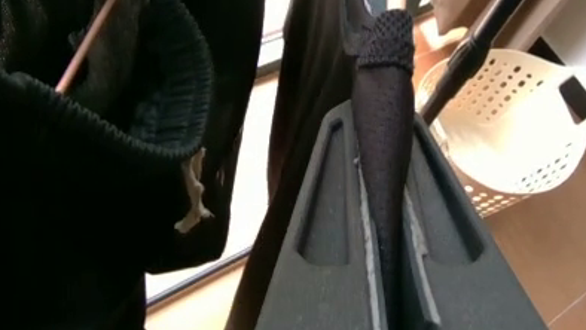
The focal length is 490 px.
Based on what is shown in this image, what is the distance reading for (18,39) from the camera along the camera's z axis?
0.22 metres

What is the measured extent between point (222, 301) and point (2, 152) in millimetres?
1015

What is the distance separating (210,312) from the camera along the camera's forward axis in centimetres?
111.8

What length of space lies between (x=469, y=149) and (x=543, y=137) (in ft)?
0.68

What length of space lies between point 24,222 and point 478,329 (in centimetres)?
17.6

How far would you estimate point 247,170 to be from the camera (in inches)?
51.20

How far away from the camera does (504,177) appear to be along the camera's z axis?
1246 millimetres

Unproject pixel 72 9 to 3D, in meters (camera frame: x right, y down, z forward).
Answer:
(-0.107, -0.076, 0.240)

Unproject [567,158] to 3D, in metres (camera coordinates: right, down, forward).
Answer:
(0.622, -0.015, 1.039)

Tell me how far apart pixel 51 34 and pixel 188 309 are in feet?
3.18

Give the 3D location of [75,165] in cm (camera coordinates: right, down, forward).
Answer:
(-7.9, 0.0, 18.5)

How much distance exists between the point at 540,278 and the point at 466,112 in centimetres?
48.3

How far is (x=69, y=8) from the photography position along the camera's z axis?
0.24 meters

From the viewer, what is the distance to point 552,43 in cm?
136.8

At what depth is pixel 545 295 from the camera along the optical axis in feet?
3.95

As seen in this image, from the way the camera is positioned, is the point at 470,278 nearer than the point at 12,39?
Yes

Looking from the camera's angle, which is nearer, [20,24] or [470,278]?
[470,278]

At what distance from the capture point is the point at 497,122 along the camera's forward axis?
1274mm

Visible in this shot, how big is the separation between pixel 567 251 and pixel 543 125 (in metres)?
0.37

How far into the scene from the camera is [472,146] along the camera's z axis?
131.3 centimetres
